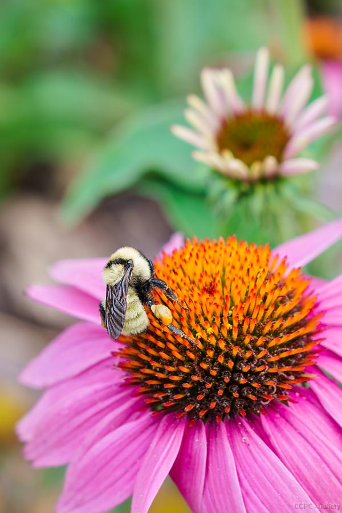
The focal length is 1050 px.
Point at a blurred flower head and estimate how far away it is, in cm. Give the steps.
Location: (255, 123)
Endpoints: (171, 129), (332, 118)
Size in the image = √((332 − 171)² + (129 − 118)²) = 161 px
Physical size ≈ 3.5 cm
Depth = focal length × physical size ÷ size in the image = 1050 × 3.5 ÷ 161 = 22.8 cm
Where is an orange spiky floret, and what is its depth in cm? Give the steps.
Location: (225, 332)
Endpoints: (146, 397), (298, 271)
Size in the image = √((298 − 146)² + (397 − 271)²) = 197 px
Physical size ≈ 3.4 cm
Depth = focal length × physical size ÷ size in the image = 1050 × 3.4 ÷ 197 = 18.1 cm
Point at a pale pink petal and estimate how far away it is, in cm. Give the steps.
Location: (76, 422)
Endpoints: (25, 456), (126, 389)
Size in the image = √((126 − 25)² + (456 − 389)²) = 121 px
Physical size ≈ 2.2 cm
Depth = focal length × physical size ÷ size in the image = 1050 × 2.2 ÷ 121 = 19.1 cm
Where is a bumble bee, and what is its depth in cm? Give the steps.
Location: (133, 294)
Endpoints: (123, 248), (141, 332)
Size in the image = √((141 − 123)² + (332 − 248)²) = 86 px
Physical size ≈ 1.5 cm
Depth = focal length × physical size ÷ size in the image = 1050 × 1.5 ÷ 86 = 18.3 cm
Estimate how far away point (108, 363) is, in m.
0.20
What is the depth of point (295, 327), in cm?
18.5
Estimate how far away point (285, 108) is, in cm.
23.2
